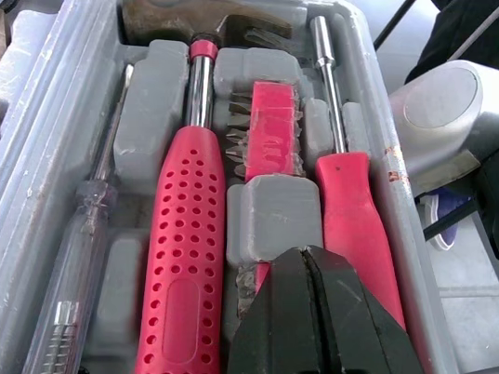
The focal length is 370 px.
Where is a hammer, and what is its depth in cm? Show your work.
Pixel: (229, 23)
Endpoints: (124, 23), (289, 23)
Apparent size = 289 - 124 = 165 px
True size ≈ 6.8 cm
Distance = focal length × true size / apparent size = 370 × 6.8 / 165 = 15.2 cm
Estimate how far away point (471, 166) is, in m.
0.22
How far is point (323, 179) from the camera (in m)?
0.11
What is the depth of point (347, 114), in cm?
13.3
